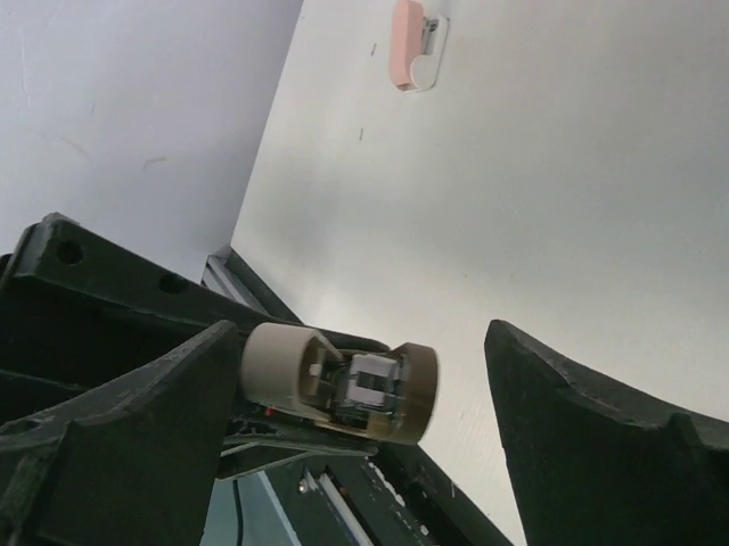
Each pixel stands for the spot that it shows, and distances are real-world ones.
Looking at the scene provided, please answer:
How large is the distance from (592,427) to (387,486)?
0.31 metres

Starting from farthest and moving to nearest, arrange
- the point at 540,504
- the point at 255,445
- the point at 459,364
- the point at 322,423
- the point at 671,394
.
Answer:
1. the point at 459,364
2. the point at 671,394
3. the point at 255,445
4. the point at 322,423
5. the point at 540,504

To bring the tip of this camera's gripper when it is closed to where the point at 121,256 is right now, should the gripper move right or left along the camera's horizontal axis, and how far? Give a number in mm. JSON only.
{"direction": "left", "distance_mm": 80}

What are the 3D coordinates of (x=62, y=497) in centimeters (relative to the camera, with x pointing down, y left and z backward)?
(2.8, 3.8, -6.1)

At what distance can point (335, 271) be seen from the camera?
469 millimetres

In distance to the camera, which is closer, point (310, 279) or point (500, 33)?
point (500, 33)

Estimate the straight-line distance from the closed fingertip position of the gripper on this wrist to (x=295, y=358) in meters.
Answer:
0.03

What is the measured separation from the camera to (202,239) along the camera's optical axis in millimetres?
760

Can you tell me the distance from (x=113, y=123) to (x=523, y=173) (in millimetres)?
564

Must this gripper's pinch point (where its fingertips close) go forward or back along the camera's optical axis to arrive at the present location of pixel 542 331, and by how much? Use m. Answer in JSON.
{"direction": "forward", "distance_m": 0.128}

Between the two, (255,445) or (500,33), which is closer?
(255,445)

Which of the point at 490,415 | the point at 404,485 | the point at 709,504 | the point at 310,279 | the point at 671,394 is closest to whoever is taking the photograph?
the point at 709,504

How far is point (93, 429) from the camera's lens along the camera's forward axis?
71mm

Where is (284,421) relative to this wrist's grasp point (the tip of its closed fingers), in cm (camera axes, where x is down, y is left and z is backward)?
(3.0, 2.5, -0.8)

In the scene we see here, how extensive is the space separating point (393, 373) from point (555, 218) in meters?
0.19

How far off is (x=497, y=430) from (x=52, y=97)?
0.64m

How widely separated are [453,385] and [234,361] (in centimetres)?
21.6

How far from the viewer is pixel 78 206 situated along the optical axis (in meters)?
0.66

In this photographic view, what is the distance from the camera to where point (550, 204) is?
28.6cm

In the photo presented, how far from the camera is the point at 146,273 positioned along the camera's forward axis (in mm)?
165

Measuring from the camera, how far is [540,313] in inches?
11.03

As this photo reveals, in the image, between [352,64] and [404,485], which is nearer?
[404,485]

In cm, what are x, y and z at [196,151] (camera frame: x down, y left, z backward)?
(-17.5, 24.3, -70.9)

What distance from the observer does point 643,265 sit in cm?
23.8

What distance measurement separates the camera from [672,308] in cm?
22.3

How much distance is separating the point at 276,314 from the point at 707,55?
17.67 inches

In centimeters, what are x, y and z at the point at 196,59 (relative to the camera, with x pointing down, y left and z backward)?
(-29.1, 22.9, -66.6)
